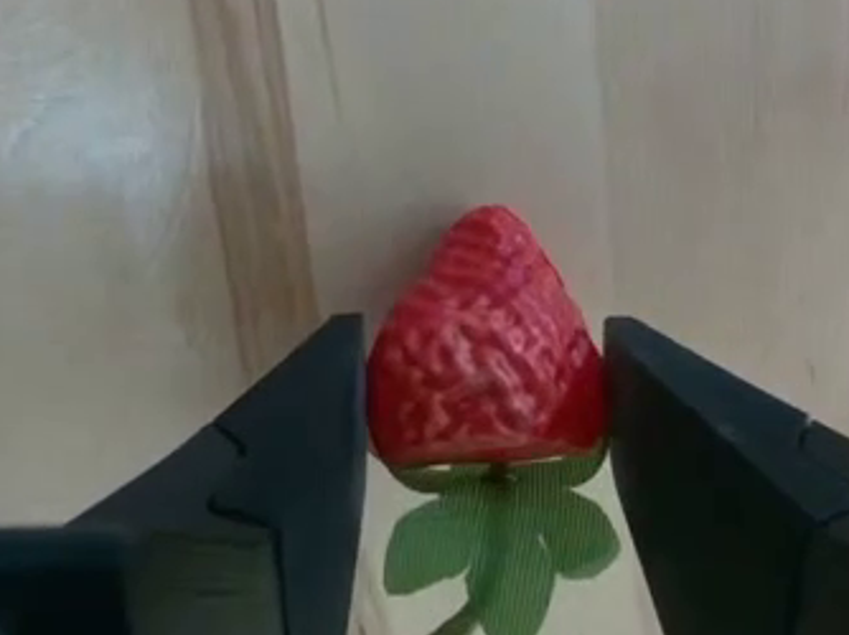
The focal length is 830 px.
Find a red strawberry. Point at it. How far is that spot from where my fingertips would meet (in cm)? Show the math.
Where the fingertips would meet: pixel (506, 351), depth ~ 10.9 cm
Red strawberry: pixel (484, 361), depth ~ 9.3 cm
Ahead = object depth - fingertip depth = 9.3 - 10.9 = -1.6 cm
Right of the fingertips ~ -0.4 cm
Down from the fingertips ~ -0.1 cm
Straight-line distance = sqrt(ahead**2 + right**2 + down**2) = sqrt((-1.6)**2 + (-0.4)**2 + (-0.1)**2) = 1.7 cm
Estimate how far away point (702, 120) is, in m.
0.12
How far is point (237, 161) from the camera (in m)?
0.11
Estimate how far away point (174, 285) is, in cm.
11.5
